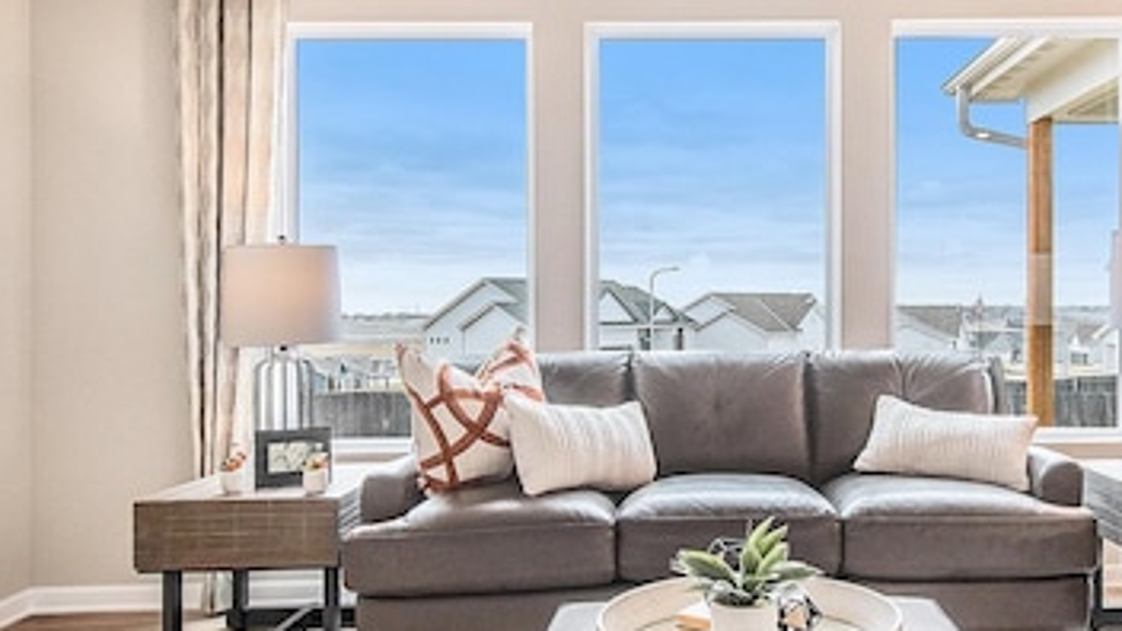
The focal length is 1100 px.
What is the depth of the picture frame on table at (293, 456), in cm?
349.6
